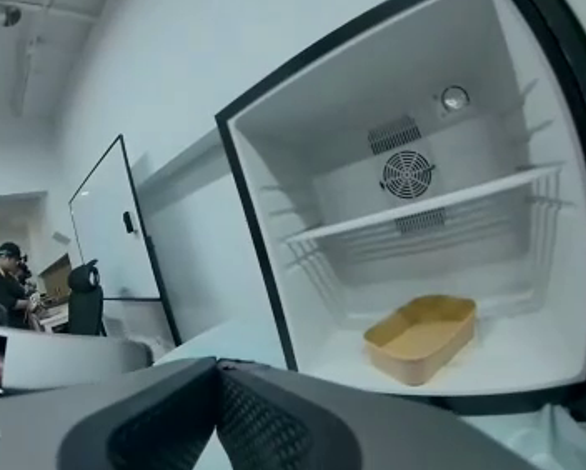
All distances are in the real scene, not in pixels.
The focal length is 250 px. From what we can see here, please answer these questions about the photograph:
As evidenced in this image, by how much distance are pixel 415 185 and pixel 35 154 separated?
3525 mm

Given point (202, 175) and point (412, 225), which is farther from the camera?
point (202, 175)

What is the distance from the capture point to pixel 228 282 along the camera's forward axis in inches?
48.77

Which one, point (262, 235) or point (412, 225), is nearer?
point (262, 235)

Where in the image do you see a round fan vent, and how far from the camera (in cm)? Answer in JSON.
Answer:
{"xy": [408, 172], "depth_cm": 43.3}

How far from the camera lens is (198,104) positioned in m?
0.96

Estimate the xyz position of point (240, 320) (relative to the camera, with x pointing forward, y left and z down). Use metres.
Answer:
(0.826, 0.170, 0.297)

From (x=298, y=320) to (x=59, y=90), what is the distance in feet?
10.79

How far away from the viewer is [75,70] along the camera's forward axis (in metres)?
1.56

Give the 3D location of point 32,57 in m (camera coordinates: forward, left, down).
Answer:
(1.130, 2.131, -1.636)

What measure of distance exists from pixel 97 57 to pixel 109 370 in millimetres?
2378

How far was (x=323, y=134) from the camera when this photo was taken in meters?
0.49

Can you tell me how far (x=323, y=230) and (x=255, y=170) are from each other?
5.27 inches

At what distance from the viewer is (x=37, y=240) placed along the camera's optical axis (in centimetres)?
246.5

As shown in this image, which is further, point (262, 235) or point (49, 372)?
point (262, 235)

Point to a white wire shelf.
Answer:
(433, 212)

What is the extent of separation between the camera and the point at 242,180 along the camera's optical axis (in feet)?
1.17

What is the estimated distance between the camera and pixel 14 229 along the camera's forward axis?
2.27 metres

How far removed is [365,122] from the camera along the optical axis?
1.488 feet

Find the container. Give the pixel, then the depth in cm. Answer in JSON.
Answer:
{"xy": [422, 332], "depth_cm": 40.2}
